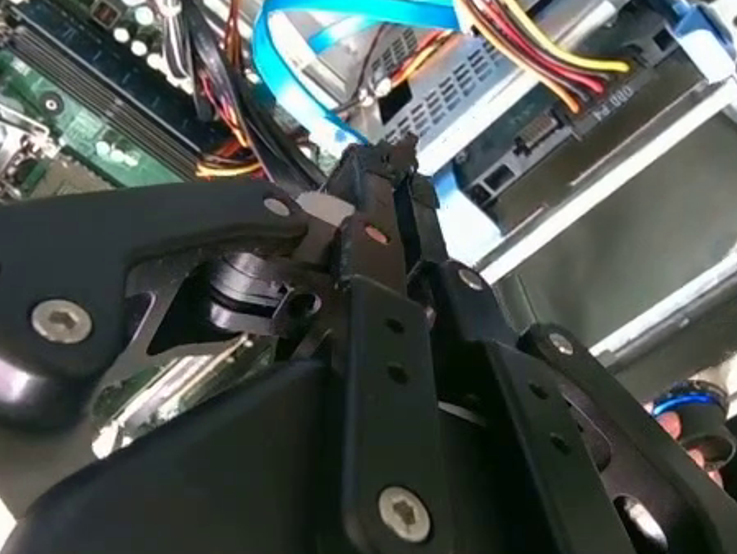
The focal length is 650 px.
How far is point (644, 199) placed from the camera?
0.26 meters

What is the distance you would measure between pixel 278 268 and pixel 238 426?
39mm

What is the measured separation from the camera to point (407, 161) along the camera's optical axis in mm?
156

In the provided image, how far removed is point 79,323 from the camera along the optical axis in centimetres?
6.9

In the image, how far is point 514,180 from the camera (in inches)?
7.43

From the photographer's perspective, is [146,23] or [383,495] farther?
[146,23]

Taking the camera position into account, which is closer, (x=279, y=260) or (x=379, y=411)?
(x=379, y=411)

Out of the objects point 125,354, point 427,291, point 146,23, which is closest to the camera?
point 125,354

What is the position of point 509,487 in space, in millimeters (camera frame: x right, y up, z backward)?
(17, -26, -83)

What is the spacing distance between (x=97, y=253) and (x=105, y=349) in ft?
0.05

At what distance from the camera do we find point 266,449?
72 mm

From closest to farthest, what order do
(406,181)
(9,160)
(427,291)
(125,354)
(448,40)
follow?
(125,354) → (427,291) → (406,181) → (448,40) → (9,160)

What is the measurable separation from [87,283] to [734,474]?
2.806 feet

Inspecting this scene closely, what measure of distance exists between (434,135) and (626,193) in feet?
0.37

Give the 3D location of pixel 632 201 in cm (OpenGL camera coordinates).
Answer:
(10.7, 3.1, -26.8)

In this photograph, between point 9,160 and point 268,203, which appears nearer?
point 268,203

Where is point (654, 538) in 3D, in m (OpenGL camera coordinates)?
(0.042, -0.038, -0.100)

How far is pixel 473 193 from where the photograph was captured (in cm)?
19.0

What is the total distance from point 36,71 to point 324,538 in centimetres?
29.3

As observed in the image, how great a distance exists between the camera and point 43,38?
0.26m

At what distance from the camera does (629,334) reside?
0.682 ft

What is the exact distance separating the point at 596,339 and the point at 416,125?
0.341 feet

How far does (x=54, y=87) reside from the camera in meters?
0.30
